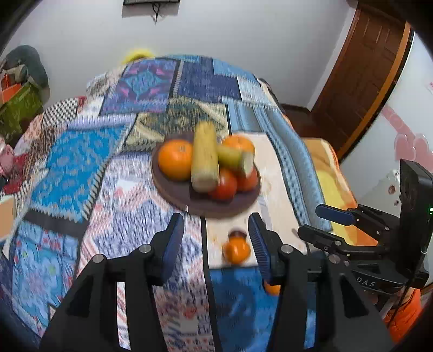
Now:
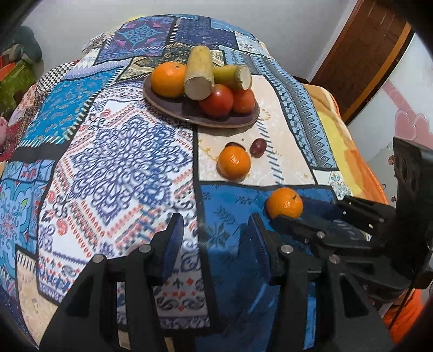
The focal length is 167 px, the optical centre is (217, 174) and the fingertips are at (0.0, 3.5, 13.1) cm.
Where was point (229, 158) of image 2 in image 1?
[232, 250]
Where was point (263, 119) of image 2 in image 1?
[264, 192]
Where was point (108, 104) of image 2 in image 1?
[119, 182]
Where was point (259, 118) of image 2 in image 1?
[260, 192]
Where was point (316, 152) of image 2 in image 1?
[312, 217]
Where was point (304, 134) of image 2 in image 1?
[302, 201]
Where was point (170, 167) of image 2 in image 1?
[184, 258]
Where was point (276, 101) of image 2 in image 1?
[277, 168]
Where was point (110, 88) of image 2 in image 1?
[118, 158]
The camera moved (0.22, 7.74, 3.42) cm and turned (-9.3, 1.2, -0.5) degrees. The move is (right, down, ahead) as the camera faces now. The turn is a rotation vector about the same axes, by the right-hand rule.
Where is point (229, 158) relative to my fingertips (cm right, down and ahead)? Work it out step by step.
Match in image 1: (232, 250)
Lens distortion: too large to triangulate
Depth by eye ~ 16.4 cm
Right of the camera = (x - centre x) * depth / focal length = (229 - 217) * 16.4 / 167 = 1.2 cm
Down from the camera = (y - centre y) * depth / focal length = (158 - 174) * 16.4 / 167 = -1.6 cm
Offset = (right, down, depth) - fingertips = (1.2, -1.6, 16.4) - (0.0, 3.5, 13.1) = (1.2, -5.1, 3.3) cm
Is that point where the fingertips would close? no
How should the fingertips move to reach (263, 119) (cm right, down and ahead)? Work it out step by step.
Match in image 1: (264, 192)
Lens distortion: too large to triangulate
Depth by eye ~ 25.8 cm
Right of the camera ~ 7.6 cm
Down from the camera ~ -9.2 cm
Offset = (right, down, depth) - fingertips = (7.6, -9.2, 25.8) - (0.0, 3.5, 13.1) = (7.6, -12.7, 12.7) cm
Is that point where the fingertips would close? no
